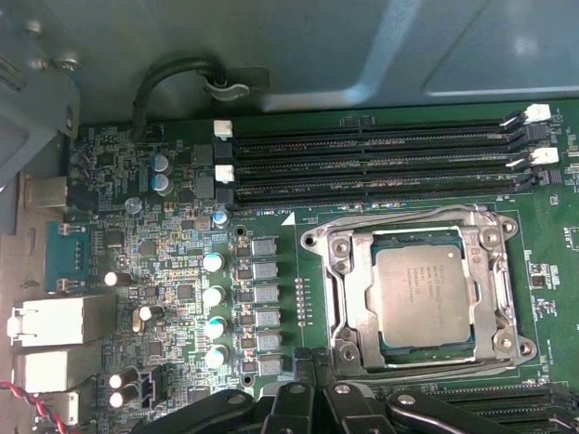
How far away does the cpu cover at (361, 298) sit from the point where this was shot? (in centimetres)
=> Approx. 16 cm
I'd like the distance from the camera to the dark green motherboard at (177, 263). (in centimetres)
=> Approx. 17 cm
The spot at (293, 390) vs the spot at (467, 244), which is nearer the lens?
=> The spot at (293, 390)
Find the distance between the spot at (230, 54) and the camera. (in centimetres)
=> Approx. 14 cm
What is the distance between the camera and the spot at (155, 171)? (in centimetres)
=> Approx. 17 cm
